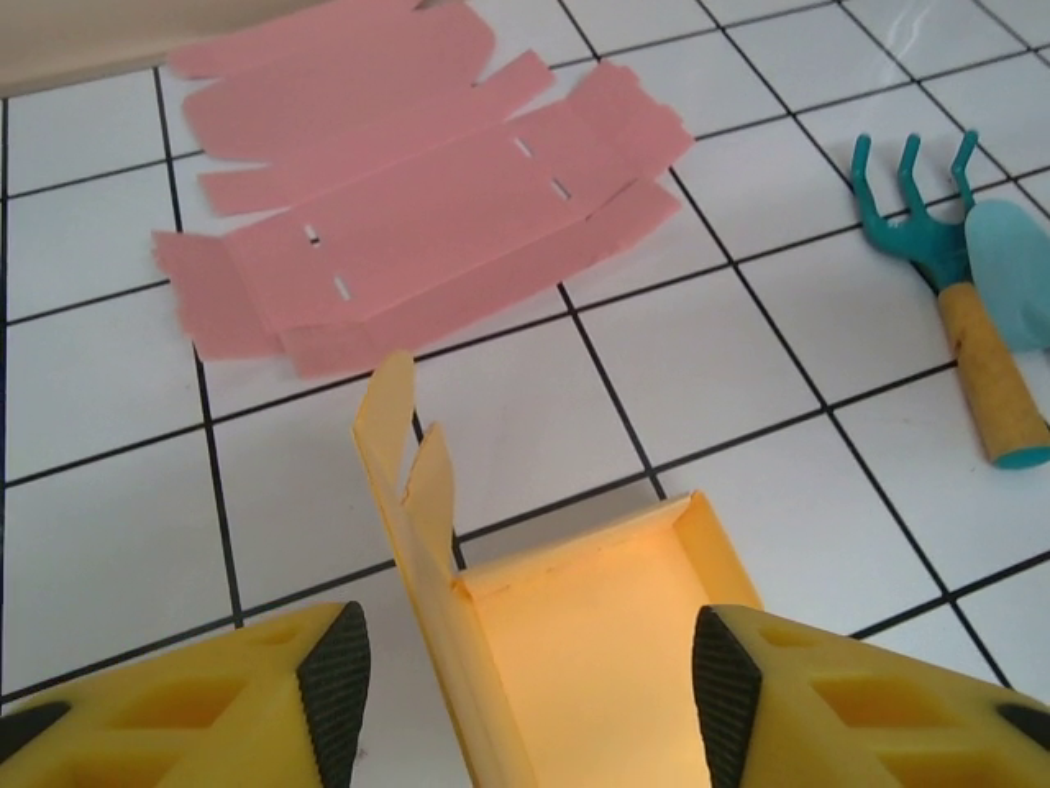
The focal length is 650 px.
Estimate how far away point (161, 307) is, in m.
0.361
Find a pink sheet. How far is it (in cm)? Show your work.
Position in the image: (366, 148)
Edge pixels: (211, 203), (551, 76)
Span in pixels = √((551 − 211)² + (203 − 76)²) = 363 px
Actual span ≈ 23.5 cm
Depth = focal length × actual span ÷ span in pixels = 650 × 23.5 ÷ 363 = 42.1 cm
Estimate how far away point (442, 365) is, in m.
0.343
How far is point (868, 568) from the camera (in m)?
0.292
